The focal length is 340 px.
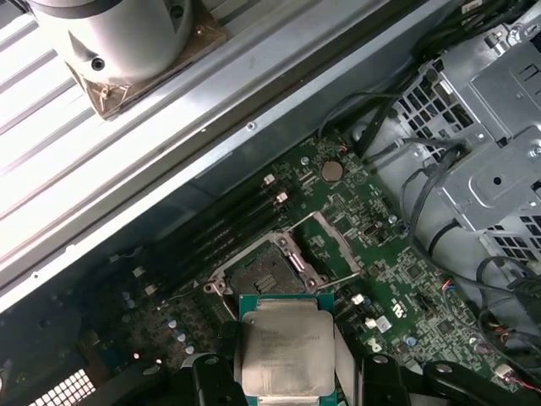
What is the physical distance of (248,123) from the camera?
0.178 meters

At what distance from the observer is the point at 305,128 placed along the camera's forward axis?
0.964ft

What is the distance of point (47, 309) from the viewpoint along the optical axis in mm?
244

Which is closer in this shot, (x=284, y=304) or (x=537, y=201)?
(x=284, y=304)

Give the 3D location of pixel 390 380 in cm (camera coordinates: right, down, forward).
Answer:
(3.6, 5.2, 9.9)

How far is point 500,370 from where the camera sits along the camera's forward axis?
1.000 feet

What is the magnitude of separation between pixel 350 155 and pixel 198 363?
26.0cm

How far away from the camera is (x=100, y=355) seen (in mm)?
302

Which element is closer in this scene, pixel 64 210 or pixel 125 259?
pixel 125 259

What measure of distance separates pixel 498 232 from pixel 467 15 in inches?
7.50

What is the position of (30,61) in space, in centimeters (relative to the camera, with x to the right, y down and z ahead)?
(-26.3, -16.1, 36.8)

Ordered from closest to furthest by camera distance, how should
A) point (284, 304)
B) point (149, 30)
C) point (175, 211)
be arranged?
point (284, 304) → point (175, 211) → point (149, 30)

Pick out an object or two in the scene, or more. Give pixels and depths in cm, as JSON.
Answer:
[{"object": "cpu cover", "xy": [334, 246], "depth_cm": 32.0}]

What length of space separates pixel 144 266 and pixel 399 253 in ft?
0.797

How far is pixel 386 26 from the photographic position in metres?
0.178

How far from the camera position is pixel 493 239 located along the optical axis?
0.325 m

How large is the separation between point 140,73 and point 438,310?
1.226ft

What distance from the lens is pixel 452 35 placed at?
24.8 cm
